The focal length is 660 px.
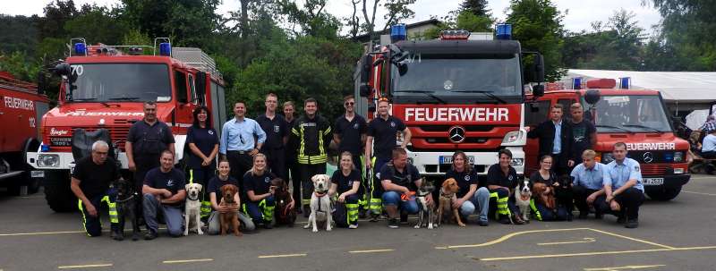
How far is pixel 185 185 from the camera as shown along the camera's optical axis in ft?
27.9

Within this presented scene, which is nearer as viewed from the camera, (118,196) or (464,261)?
(464,261)

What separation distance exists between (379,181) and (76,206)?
200 inches

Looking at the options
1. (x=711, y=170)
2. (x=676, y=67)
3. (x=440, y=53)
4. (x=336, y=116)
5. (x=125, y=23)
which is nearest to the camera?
(x=440, y=53)

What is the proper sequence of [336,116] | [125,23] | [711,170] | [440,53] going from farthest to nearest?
[125,23] → [336,116] → [711,170] → [440,53]

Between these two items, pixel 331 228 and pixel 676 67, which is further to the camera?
pixel 676 67

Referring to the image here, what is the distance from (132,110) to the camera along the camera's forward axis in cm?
992

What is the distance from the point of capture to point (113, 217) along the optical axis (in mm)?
8227

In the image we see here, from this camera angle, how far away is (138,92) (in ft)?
34.4

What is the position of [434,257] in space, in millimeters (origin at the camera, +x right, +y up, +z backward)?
(815, -1297, -7039)

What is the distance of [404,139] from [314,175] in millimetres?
1462

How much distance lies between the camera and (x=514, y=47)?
34.6ft

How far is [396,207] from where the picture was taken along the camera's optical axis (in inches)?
359

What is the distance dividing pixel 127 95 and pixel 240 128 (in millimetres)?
2073

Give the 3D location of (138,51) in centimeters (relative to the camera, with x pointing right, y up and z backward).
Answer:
(-397, 152, -1193)

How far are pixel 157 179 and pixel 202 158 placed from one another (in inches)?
39.3

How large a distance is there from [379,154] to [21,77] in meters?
16.4

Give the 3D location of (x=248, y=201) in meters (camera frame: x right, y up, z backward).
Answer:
(-1.49, -0.90, -9.00)

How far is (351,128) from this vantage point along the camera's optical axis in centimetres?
994

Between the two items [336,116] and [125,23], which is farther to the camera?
[125,23]

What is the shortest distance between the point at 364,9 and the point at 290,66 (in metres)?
17.8

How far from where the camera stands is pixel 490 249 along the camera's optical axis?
24.5 ft

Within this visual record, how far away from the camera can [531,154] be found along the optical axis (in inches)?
486
